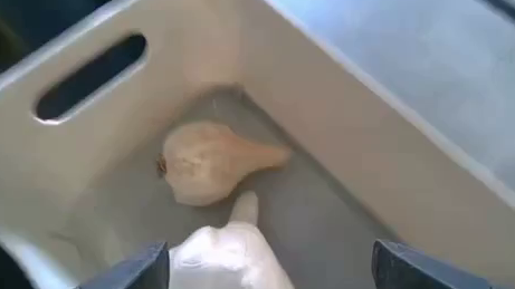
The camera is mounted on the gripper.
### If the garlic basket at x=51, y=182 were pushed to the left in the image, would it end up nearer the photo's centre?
No.

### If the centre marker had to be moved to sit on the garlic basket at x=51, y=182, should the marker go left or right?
Left.

